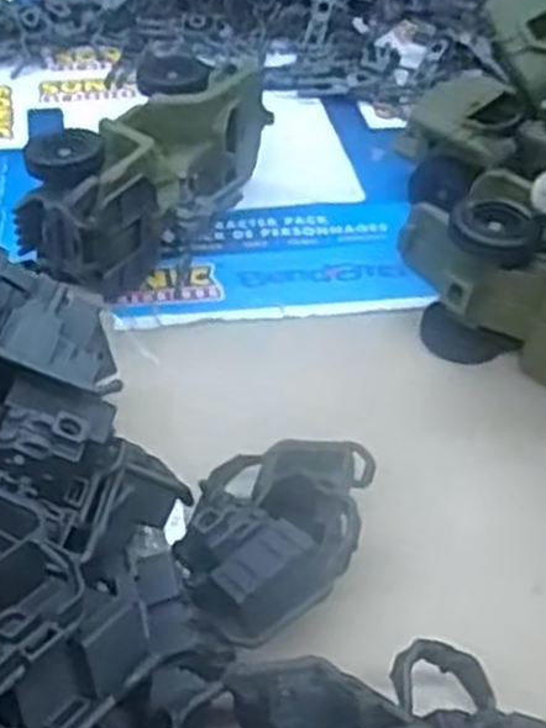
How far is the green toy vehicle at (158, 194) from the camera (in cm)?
58.5
